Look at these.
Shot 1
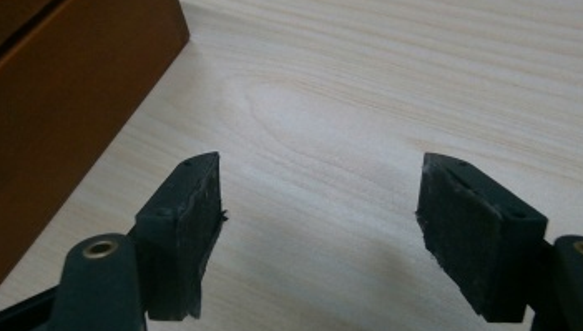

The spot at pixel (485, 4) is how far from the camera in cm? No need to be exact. 17
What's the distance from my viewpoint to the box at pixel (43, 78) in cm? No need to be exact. 11
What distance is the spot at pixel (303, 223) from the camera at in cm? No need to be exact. 12
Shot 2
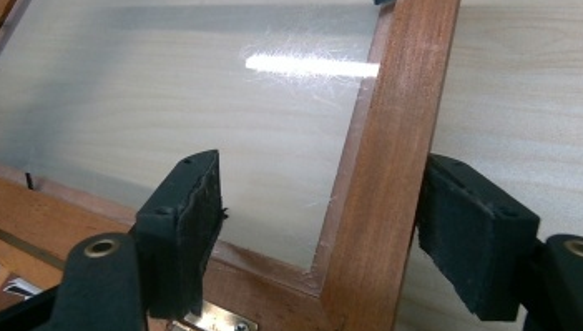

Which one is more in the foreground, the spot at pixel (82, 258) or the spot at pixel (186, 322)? spot at pixel (82, 258)
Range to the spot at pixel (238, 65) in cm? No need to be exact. 21
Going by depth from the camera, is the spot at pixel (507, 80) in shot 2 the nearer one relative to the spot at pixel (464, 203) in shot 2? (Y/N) N
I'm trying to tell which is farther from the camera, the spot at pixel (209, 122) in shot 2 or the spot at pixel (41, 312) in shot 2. spot at pixel (209, 122) in shot 2
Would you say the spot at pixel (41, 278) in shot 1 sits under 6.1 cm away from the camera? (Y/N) N
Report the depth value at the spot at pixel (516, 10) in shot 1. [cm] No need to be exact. 17
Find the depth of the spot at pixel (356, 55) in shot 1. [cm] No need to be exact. 16
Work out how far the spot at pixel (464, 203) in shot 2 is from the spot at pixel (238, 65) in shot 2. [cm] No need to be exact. 16
